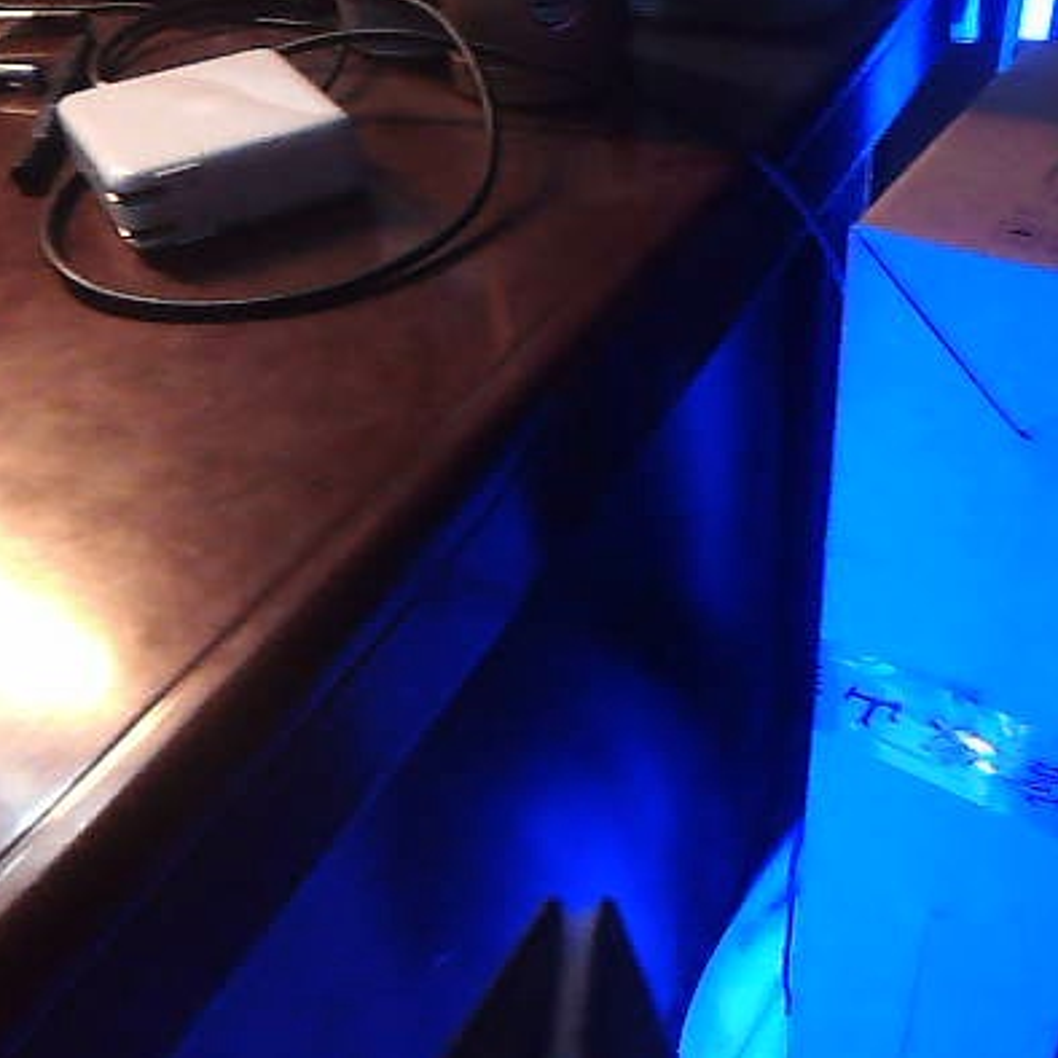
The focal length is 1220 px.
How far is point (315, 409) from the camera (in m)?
0.320
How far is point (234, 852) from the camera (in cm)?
24.3
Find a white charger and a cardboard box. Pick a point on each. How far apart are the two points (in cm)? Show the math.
White charger: at (210, 140), depth ≈ 39.2 cm
Cardboard box: at (1040, 589), depth ≈ 36.6 cm
Difference in the image plane ≈ 29.4 cm
Depth difference = 39.2 − 36.6 = 2.6 cm
Distance = √(difference in the image plane² + depth difference²) = √(29.4² + 2.6²) = 29.5 cm
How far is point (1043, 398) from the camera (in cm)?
33.2
